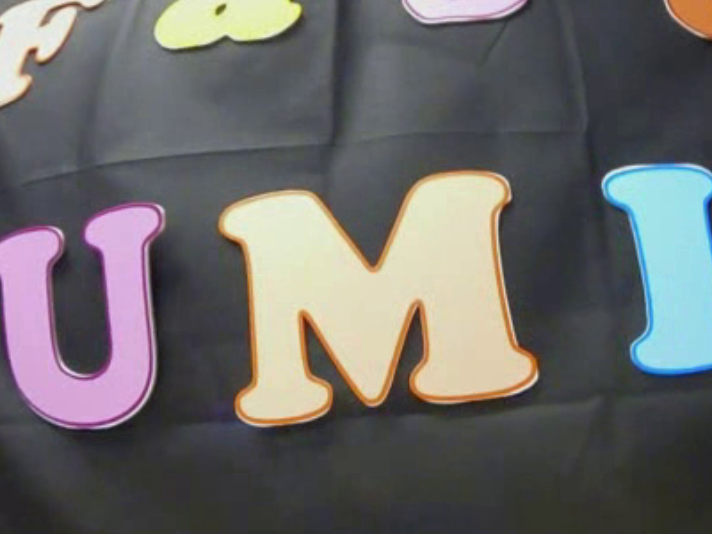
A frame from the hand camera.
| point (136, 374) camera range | 657mm |
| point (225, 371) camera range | 664mm |
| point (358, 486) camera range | 622mm |
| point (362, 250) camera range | 688mm |
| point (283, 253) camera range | 681mm |
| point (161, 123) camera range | 731mm |
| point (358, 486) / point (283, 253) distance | 325mm |
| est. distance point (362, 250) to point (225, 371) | 232mm |
